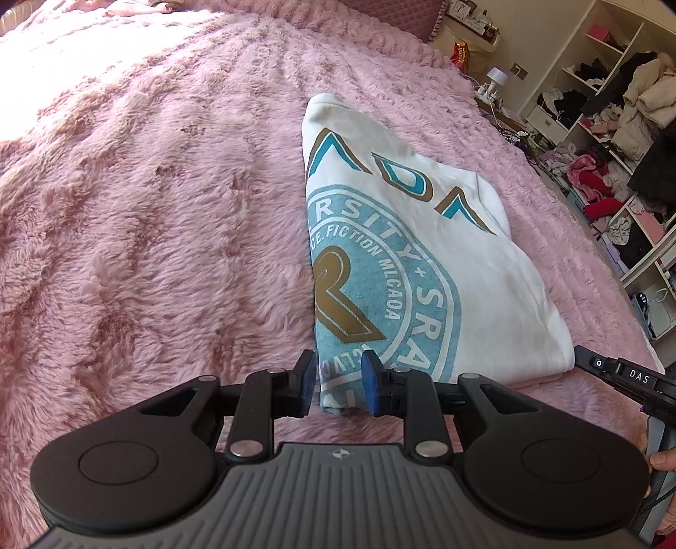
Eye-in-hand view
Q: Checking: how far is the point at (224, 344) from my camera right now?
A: 166 mm.
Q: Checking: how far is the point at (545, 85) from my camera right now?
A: 1870 mm.
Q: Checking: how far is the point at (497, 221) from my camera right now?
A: 337 mm.
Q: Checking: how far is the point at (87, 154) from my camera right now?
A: 196 mm.
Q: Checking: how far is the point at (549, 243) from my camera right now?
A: 440 mm.
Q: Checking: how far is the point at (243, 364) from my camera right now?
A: 163 mm.
